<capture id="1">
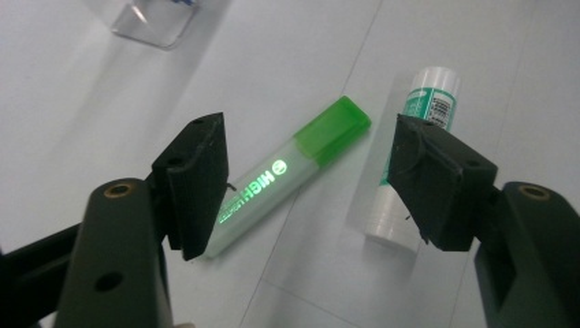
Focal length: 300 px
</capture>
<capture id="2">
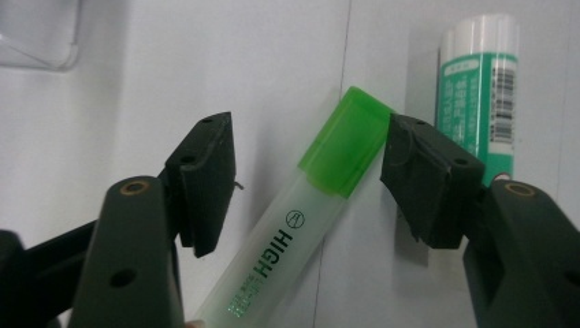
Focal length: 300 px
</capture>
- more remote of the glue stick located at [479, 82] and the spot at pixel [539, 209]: The glue stick located at [479, 82]
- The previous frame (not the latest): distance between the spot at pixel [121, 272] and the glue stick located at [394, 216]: 0.113 m
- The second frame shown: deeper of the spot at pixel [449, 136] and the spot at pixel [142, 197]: The spot at pixel [449, 136]
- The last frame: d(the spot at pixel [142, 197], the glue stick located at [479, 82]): 0.110 m
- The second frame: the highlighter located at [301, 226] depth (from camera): 0.113 m
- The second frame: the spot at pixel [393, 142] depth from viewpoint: 0.099 m
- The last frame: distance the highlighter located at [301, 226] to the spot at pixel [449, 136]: 0.063 m
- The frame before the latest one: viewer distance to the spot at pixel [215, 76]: 0.200 m
